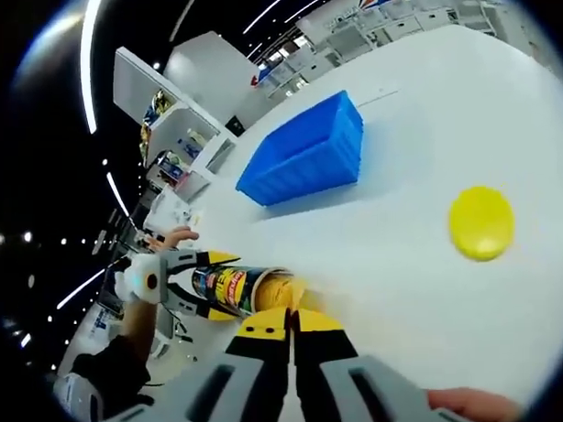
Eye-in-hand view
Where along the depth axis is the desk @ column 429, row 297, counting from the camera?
11.1 centimetres, roughly.

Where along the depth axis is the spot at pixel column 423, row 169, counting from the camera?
17.7 centimetres, roughly.

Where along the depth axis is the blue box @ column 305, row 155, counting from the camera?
23.5 centimetres, roughly.

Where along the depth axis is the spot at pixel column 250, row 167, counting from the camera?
39.1 centimetres, roughly.

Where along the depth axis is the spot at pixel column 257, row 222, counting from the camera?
39.2 centimetres, roughly.

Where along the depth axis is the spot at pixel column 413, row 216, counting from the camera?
16.3 centimetres, roughly.

